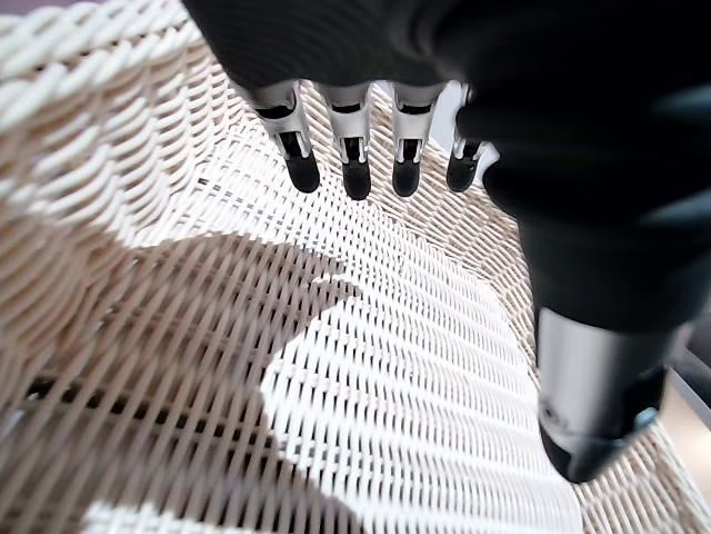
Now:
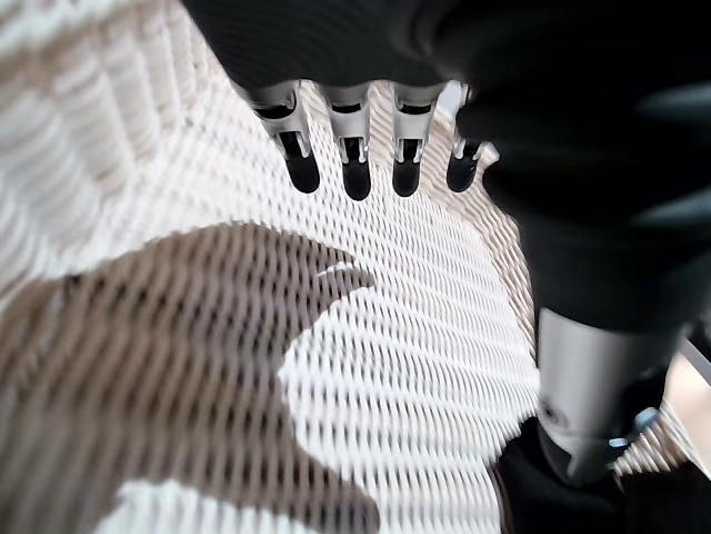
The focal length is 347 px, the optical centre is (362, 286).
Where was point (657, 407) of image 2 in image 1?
on the gripper
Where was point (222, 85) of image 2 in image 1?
[241, 144]
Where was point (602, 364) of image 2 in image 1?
on the gripper
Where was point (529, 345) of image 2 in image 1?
hidden
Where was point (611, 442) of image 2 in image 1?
on the gripper
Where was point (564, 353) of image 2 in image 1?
on the gripper
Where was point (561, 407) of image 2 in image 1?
on the gripper
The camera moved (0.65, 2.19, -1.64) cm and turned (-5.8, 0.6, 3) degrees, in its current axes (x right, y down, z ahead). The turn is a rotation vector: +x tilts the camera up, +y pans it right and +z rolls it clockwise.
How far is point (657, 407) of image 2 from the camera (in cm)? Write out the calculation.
Same point in image 1: it moves with the camera, so can't triangulate
Estimated depth ≈ 6.8 cm
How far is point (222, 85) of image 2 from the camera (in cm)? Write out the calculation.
Same point in image 1: (241, 144)
Lens distortion: small
Without the rotation = (241, 144) rotated by (5.8, -0.6, -3) degrees = (222, 108)
Disparity in y = 108 - 85 = 23 px
Pixels from centre = 108 - 286 = -178 px
Depth = (focal length * move down - pixels from centre * move ahead) / disparity = (347 * 2.19 - (-178) * (-1.64)) / 23 = (759.93 - 291.92) / 23 = 468.01 / 23 = 20.3 cm
